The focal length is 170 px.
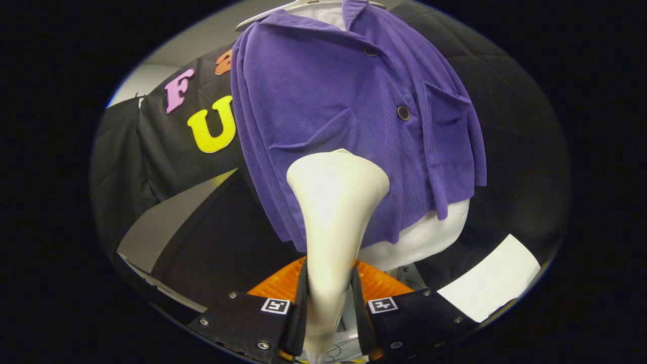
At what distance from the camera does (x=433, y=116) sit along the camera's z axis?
0.581ft

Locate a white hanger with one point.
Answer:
[263,14]

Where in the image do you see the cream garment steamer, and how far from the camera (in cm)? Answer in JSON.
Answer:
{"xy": [336, 201], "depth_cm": 12.4}

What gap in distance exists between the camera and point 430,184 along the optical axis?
0.206 metres

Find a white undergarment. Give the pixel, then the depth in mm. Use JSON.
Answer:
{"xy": [425, 238], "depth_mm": 246}

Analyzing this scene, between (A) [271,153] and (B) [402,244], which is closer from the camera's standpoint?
(A) [271,153]

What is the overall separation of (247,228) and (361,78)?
34.1 centimetres

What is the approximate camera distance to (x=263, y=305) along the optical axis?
0.191ft

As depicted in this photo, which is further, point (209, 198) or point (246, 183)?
point (246, 183)

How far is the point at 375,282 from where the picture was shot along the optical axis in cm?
9.1

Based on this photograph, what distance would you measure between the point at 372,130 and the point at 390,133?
0.024m

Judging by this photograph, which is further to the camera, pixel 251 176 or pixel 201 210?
pixel 251 176

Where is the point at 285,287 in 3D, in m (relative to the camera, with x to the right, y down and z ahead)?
(-0.028, 0.074, 0.087)

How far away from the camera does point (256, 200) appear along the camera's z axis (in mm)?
356

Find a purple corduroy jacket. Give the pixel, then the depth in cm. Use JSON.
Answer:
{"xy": [329, 110], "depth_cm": 19.5}

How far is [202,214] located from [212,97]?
2.846ft

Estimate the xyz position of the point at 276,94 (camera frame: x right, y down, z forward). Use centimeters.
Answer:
(-7.1, -14.6, 18.3)

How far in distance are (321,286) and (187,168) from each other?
39.57 inches

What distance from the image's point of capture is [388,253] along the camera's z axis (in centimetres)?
26.1

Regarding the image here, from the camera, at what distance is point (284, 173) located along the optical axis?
0.752 feet

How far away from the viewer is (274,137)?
0.685 feet
